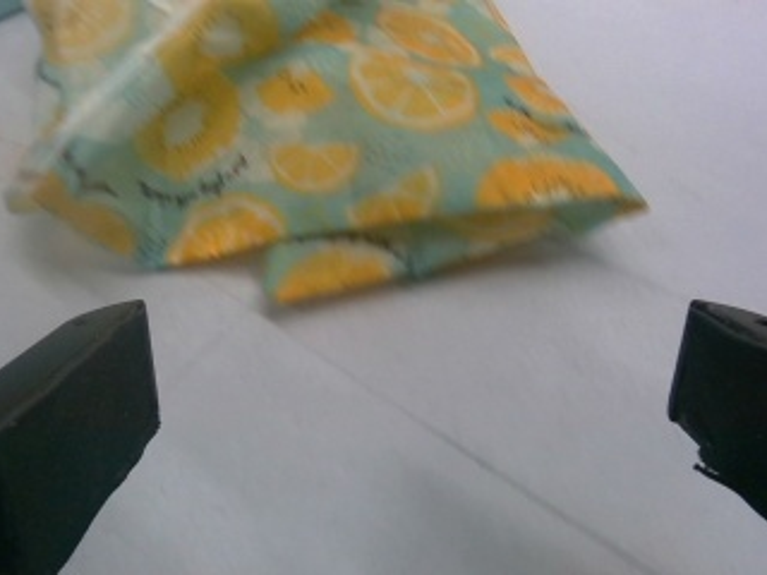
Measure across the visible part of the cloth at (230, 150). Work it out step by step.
Physical size ~ 20.1 cm
Edges: (32, 150), (598, 150)
Size in the image = 598 - 32 = 566 px
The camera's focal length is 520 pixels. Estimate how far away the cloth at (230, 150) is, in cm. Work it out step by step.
Distance = focal length * physical size / size in the image = 520 * 20.1 / 566 = 18.5 cm
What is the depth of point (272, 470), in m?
0.155
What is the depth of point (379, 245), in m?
0.192
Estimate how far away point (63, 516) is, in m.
0.065
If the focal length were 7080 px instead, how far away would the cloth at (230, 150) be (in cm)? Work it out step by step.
Distance = focal length * physical size / size in the image = 7080 * 20.1 / 566 = 251.4 cm
